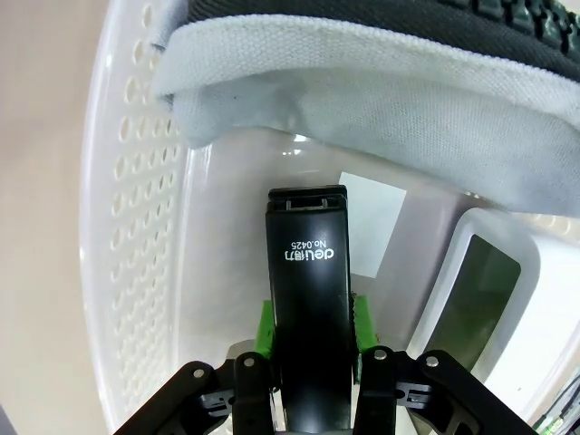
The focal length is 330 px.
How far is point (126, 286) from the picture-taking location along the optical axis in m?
0.114

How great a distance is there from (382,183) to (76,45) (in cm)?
18.3

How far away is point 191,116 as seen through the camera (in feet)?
0.296

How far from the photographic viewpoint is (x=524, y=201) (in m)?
0.119

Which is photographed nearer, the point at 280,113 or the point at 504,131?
the point at 504,131

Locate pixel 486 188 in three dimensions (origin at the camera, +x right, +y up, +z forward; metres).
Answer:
(0.085, 0.015, 0.125)

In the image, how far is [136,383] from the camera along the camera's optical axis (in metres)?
0.134

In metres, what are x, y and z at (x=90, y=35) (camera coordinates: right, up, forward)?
(-0.108, 0.100, 0.133)

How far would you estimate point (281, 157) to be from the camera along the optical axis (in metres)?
0.157

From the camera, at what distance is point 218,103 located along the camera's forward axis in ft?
0.297

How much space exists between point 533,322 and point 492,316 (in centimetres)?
2.0

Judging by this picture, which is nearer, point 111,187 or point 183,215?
point 111,187

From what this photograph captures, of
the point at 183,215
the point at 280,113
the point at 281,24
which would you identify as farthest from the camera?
the point at 183,215

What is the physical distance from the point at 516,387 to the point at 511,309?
47mm

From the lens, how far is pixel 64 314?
0.182 metres

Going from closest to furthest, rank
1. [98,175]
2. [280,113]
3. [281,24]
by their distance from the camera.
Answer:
[281,24], [98,175], [280,113]

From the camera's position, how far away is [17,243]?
16.7 cm

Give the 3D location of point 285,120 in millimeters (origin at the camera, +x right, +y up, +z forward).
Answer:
(-2, 43, 134)

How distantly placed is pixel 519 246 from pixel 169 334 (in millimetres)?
188

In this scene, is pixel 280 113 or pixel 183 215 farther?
pixel 183 215

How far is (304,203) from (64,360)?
0.225 meters

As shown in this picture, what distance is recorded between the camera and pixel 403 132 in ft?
0.366

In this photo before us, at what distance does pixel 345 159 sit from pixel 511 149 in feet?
0.263
